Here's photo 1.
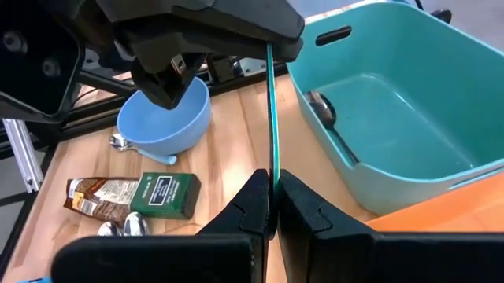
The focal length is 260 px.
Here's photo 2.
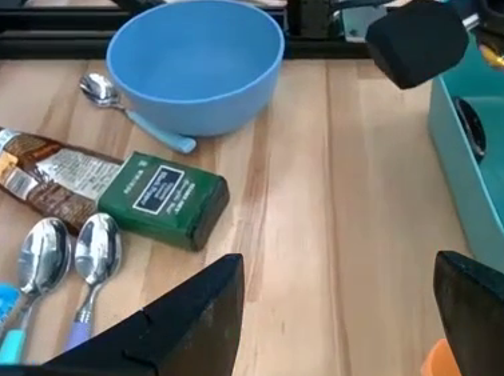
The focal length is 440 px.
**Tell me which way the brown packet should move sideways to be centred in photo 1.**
right

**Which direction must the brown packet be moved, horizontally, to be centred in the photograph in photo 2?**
right

